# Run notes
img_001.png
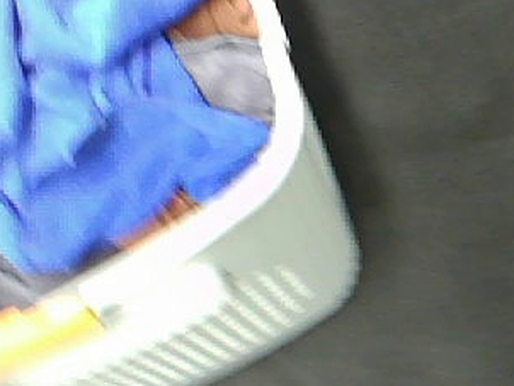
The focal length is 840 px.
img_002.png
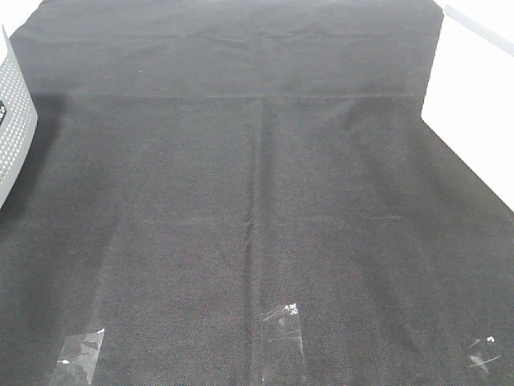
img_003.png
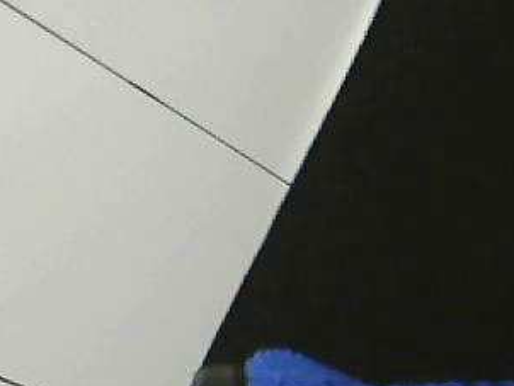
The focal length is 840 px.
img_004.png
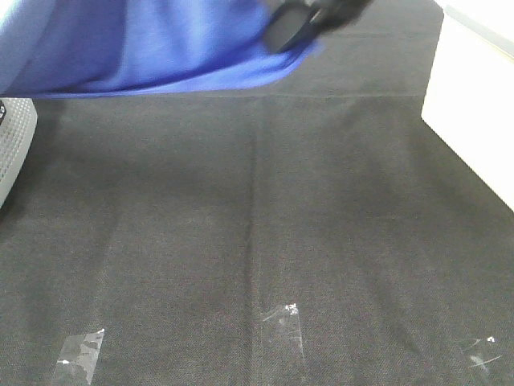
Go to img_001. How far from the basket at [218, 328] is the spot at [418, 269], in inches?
5.5 inches

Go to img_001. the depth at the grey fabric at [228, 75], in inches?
22.2 inches

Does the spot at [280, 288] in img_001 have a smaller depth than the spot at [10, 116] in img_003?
Yes

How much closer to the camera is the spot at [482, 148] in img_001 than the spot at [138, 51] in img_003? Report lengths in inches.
22.3 inches

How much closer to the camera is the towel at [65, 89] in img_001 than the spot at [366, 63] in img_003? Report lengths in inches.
26.1 inches

